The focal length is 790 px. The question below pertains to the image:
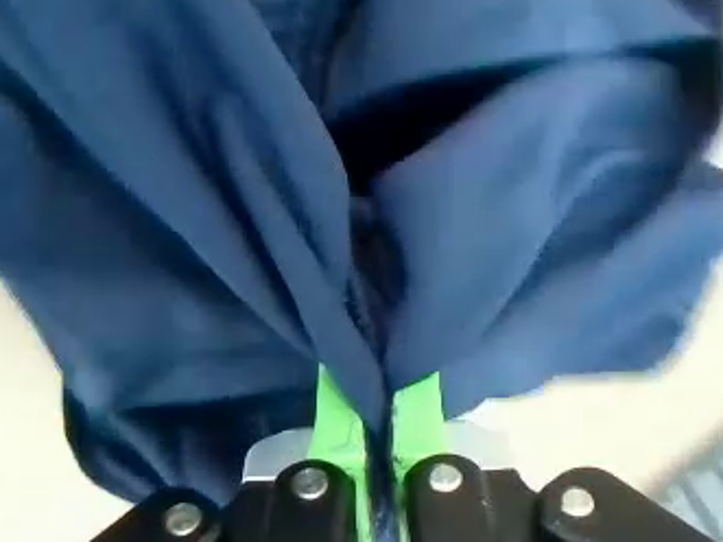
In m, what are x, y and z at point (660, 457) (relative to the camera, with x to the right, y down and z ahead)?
(0.137, 0.088, 0.345)

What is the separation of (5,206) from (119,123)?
0.193 feet

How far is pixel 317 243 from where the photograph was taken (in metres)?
0.141

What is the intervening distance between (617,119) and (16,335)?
20.5 cm

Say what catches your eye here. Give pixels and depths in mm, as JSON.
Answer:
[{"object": "navy fabric", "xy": [232, 66], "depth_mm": 146}]

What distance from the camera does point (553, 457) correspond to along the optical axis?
0.330m

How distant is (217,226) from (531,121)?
73 millimetres

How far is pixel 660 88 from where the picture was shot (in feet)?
0.651

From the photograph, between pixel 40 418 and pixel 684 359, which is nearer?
pixel 40 418

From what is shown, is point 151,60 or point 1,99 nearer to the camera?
point 151,60

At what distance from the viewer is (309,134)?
0.471 ft

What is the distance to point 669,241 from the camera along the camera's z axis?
0.210 metres

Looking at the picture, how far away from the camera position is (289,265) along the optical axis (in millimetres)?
138

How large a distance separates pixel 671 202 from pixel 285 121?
0.115 m

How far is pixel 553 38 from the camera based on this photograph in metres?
0.176

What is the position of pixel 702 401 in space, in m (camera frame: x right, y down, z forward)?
(0.150, 0.060, 0.330)

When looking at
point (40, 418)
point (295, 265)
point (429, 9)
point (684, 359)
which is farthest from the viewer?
point (684, 359)

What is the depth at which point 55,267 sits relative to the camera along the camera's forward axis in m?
0.189
